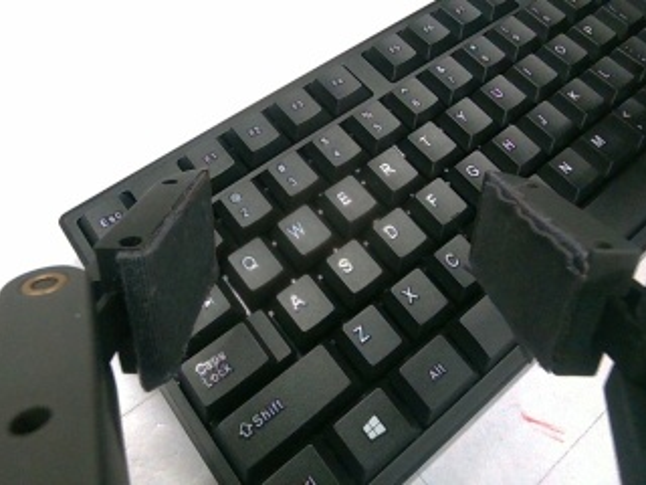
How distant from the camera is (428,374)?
124mm

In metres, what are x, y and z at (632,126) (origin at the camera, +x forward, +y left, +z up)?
(0.162, -0.114, 0.043)

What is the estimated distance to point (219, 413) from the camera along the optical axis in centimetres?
11.9

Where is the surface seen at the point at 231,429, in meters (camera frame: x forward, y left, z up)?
(0.115, 0.024, -0.049)

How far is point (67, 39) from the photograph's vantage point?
19.7cm

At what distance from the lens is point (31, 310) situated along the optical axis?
0.218ft

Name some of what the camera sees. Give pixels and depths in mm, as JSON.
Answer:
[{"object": "black keyboard", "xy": [412, 203], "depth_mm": 146}]

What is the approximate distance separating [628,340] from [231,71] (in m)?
0.177

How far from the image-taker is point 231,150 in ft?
0.501

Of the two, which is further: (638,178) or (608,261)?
(638,178)

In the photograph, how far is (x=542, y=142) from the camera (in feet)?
0.524

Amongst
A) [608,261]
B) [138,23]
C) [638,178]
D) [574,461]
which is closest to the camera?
[608,261]

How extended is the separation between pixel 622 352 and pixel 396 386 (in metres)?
0.066

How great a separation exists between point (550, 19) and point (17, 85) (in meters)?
0.227

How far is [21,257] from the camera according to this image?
153mm

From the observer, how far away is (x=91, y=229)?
136 mm

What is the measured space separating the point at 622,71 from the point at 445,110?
0.241 ft

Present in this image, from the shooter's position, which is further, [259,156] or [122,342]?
[259,156]
